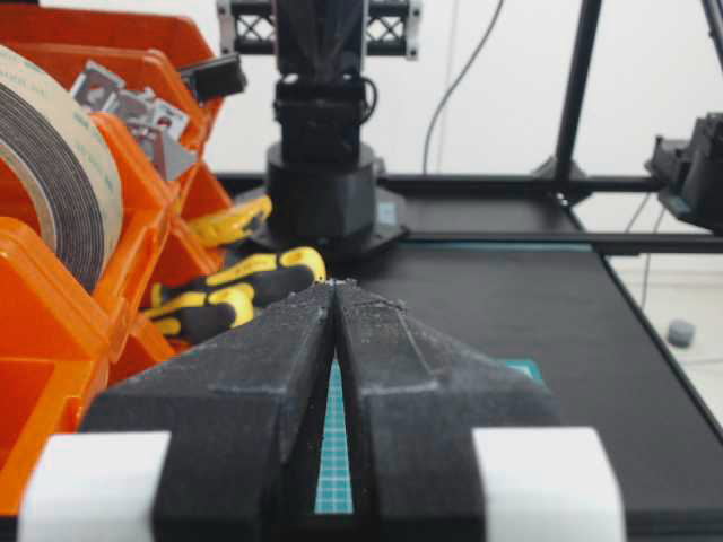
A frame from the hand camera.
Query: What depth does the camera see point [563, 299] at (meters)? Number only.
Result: 0.726
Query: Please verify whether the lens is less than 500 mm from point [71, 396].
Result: yes
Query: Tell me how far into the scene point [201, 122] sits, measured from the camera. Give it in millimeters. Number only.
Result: 425
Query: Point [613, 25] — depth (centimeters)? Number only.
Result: 183.7
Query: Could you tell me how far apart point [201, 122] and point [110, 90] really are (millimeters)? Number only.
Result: 78
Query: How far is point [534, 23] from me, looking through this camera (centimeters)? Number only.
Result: 182.2
